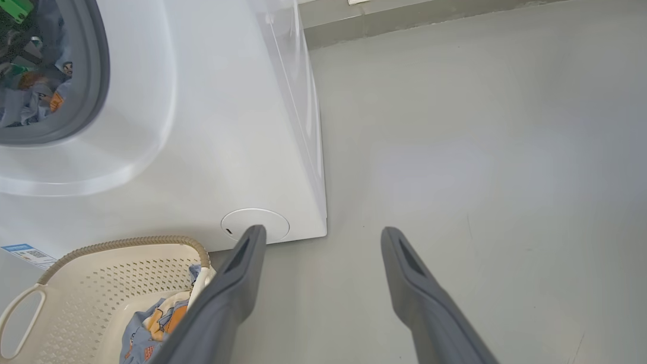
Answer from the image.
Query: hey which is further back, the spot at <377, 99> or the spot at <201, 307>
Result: The spot at <377, 99> is further away.
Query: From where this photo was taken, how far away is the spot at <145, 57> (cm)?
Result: Approximately 25.7 cm.
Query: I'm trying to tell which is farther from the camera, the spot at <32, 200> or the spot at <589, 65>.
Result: The spot at <589, 65> sits farther back.
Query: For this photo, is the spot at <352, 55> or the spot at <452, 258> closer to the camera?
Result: Pretty sure it's the spot at <452, 258>.
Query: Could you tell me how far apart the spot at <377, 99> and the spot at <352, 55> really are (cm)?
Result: 24.6 cm or so.
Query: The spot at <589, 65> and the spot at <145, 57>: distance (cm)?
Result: The distance is about 87.6 cm.
